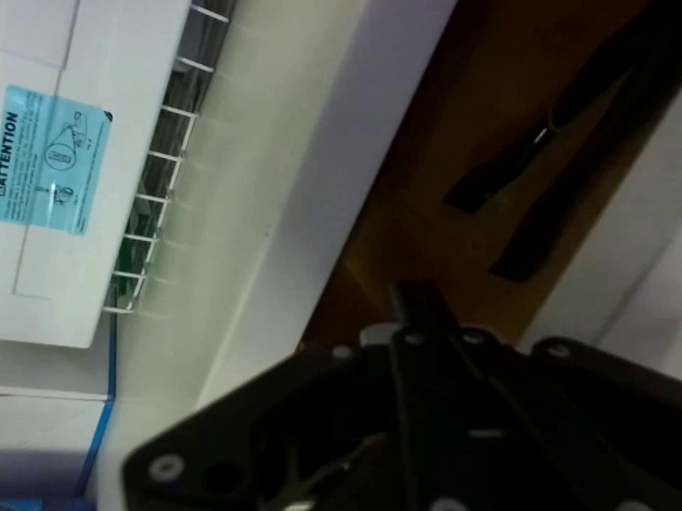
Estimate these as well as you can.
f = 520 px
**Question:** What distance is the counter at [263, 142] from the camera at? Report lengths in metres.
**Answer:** about 0.260 m

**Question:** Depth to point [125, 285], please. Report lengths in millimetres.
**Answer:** about 453 mm

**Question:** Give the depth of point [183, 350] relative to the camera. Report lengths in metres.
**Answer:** about 0.303 m

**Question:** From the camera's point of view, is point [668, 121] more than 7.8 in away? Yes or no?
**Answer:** no

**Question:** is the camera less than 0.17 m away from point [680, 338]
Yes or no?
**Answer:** yes

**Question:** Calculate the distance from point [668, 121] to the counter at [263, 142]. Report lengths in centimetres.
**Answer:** about 17.6 cm

